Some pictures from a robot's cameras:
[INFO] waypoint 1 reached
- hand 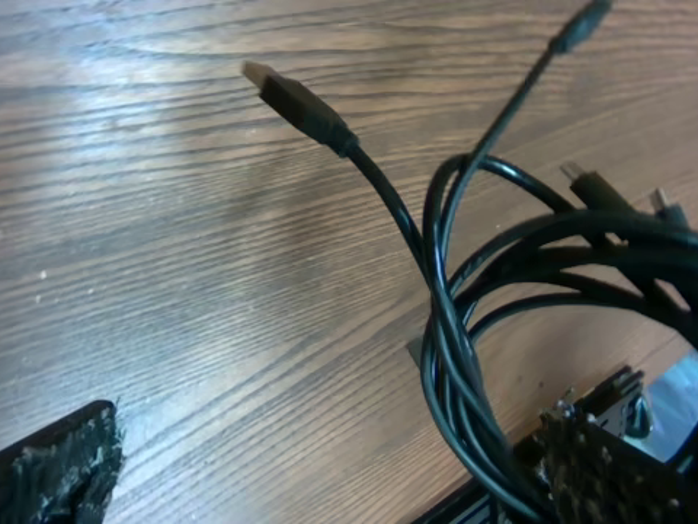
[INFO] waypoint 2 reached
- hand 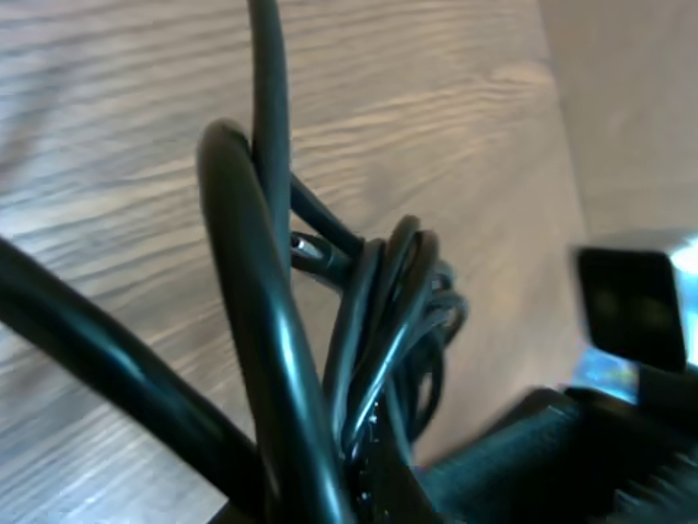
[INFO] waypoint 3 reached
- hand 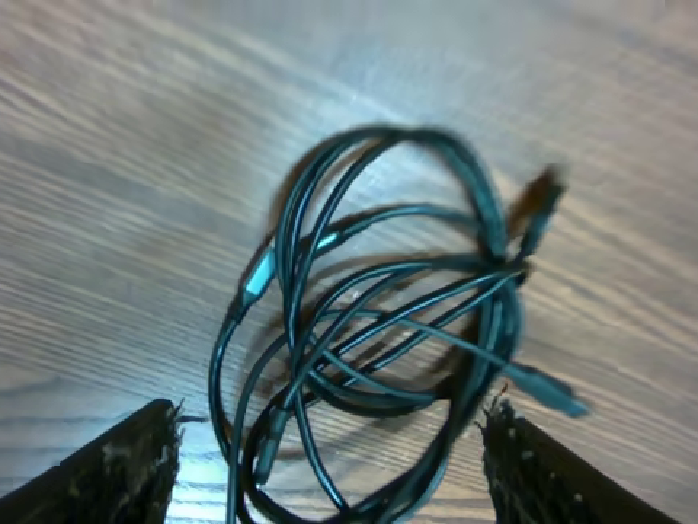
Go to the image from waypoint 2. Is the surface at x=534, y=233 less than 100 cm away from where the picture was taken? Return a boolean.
True
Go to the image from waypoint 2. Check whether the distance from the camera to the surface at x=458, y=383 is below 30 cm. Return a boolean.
False
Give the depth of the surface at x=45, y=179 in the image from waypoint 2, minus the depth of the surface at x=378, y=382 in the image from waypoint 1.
-13.8 cm
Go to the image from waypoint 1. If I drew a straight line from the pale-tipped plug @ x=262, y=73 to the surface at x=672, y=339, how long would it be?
60.4 cm
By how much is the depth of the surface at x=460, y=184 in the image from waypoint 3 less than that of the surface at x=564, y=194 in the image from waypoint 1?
15.9 cm
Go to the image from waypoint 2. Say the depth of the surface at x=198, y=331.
23.0 cm
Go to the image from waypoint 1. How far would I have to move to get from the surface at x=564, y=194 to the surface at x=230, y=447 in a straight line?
31.4 cm
